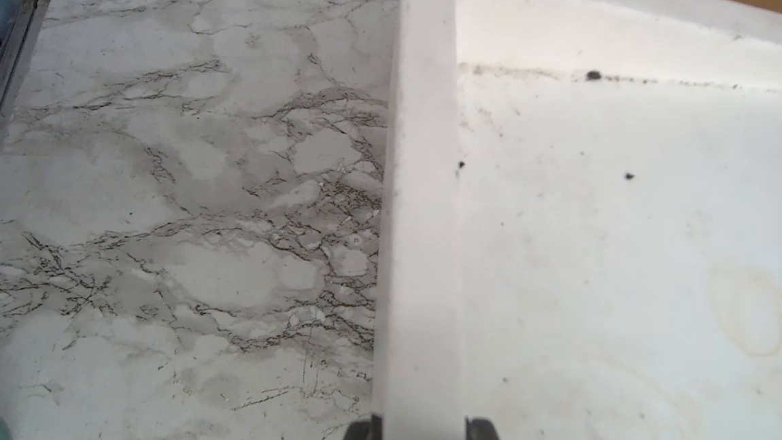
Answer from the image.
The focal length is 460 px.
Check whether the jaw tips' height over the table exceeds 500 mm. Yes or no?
No
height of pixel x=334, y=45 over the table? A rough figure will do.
0 mm
